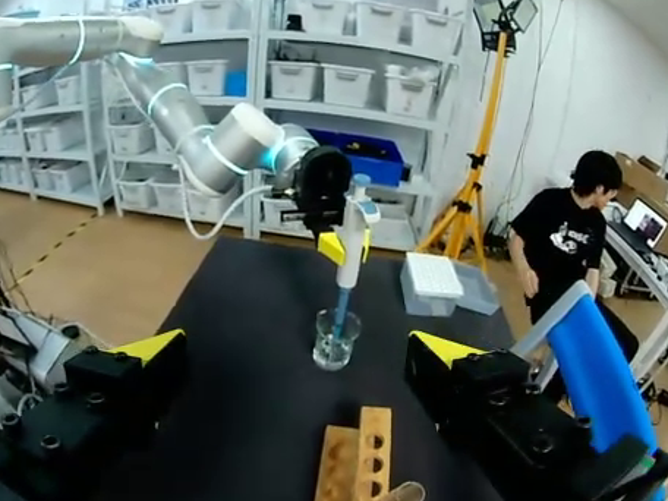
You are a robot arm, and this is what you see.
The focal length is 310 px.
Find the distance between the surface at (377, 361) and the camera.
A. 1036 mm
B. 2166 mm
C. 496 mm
C
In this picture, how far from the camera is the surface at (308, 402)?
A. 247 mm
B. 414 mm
B
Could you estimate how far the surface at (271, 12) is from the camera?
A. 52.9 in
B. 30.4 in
A
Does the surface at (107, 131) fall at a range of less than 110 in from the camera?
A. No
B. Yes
B
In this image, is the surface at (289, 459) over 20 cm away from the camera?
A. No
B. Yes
B
